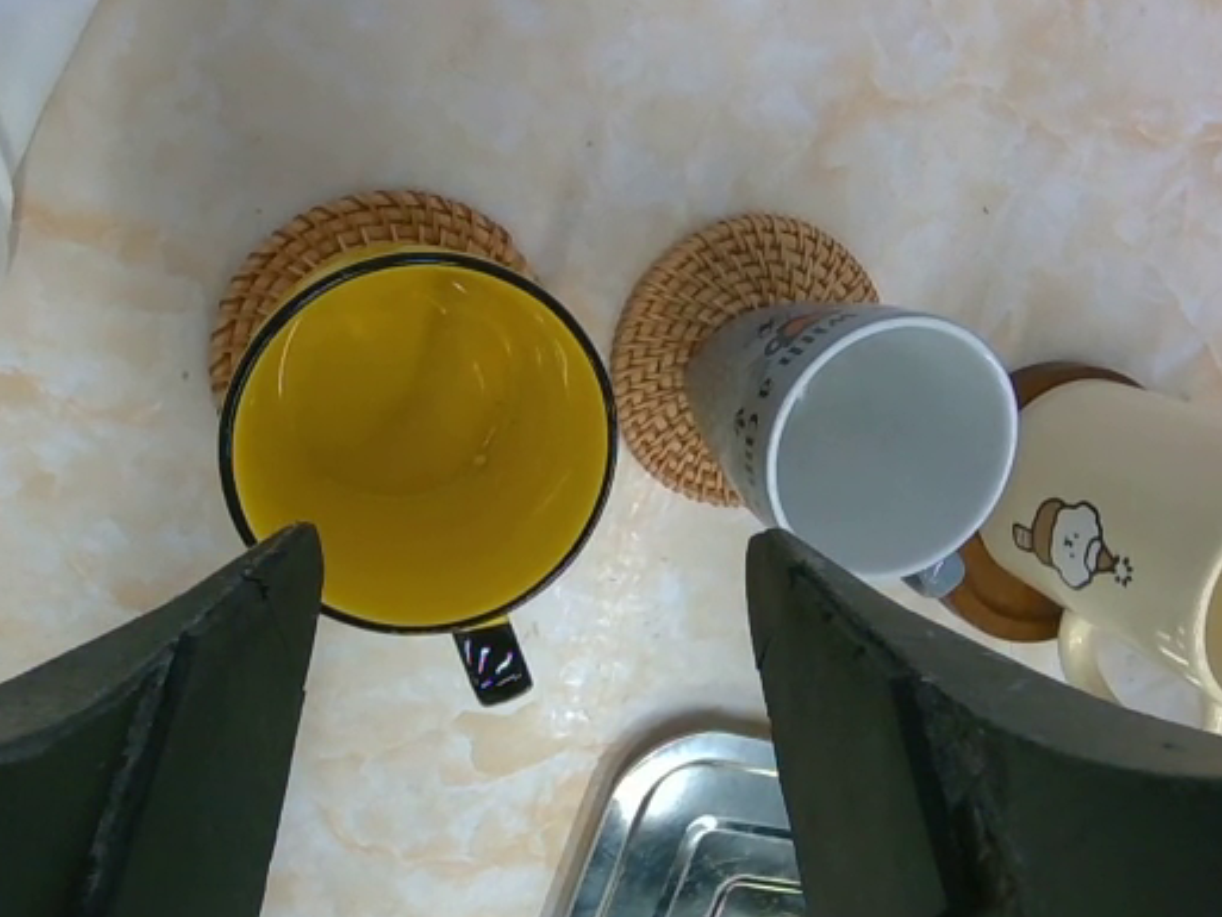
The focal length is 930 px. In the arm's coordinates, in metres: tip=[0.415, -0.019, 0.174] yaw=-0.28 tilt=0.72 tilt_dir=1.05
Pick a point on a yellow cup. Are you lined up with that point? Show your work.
Yellow cup: at (418, 410)
Spot straight below the gripper: (443, 417)
Offset right in the picture ~ -0.008 m
Offset up in the picture ~ 0.002 m
Picture right, in the arm's axes = (cos(yaw), sin(yaw)) = (cos(-0.28), sin(-0.28)) = (0.961, -0.276)
Picture up, in the arm's axes = (-sin(yaw), cos(yaw)) = (0.276, 0.961)
Move = offset right * picture right + offset up * picture up = -0.008 * (0.961, -0.276) + 0.002 * (0.276, 0.961) = (-0.007, 0.004) m
New position = tip + move = (0.415, -0.019) + (-0.007, 0.004) = (0.408, -0.015) m
Length of the move = sqrt((-0.007)**2 + 0.004**2) = 0.008 m
Lined up (within 0.02 m)? 0.008 < 0.02, so yes
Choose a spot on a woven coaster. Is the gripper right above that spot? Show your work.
Woven coaster: at (742, 265)
Spot straight below the gripper: (443, 417)
Offset right in the picture ~ 0.099 m
Offset up in the picture ~ 0.046 m
Picture right, in the arm's axes = (cos(yaw), sin(yaw)) = (cos(-0.28), sin(-0.28)) = (0.961, -0.276)
Picture up, in the arm's axes = (-sin(yaw), cos(yaw)) = (0.276, 0.961)
Move = offset right * picture right + offset up * picture up = 0.099 * (0.961, -0.276) + 0.046 * (0.276, 0.961) = (0.108, 0.017) m
New position = tip + move = (0.415, -0.019) + (0.108, 0.017) = (0.523, -0.002) m
Length of the move = sqrt(0.108**2 + 0.017**2) = 0.109 m
Lined up (within 0.02 m)? 0.109 >= 0.02, so no
